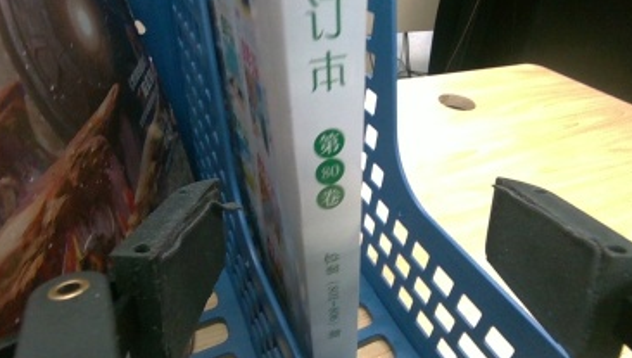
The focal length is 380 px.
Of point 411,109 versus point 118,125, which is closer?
point 118,125

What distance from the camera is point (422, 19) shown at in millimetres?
1676

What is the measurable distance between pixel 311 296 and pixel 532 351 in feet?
0.30

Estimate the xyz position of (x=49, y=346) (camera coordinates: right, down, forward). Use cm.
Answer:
(-3.5, 2.2, 4.8)

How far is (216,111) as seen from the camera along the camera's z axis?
0.490 ft

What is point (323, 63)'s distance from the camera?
6.8 cm

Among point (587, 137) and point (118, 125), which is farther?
point (587, 137)

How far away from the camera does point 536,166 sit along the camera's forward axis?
381 millimetres

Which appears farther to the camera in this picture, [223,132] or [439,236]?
[439,236]

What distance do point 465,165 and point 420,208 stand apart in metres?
0.22

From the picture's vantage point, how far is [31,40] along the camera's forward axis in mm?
108

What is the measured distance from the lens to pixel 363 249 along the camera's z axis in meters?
0.24

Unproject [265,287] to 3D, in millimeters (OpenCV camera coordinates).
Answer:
(-19, 40, 136)

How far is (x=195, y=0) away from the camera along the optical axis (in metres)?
0.14

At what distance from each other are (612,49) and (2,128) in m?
1.58

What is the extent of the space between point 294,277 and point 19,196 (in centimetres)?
7.5

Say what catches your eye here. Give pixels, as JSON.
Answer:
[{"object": "blue divider", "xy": [199, 102]}]

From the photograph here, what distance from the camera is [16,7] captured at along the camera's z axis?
104 millimetres
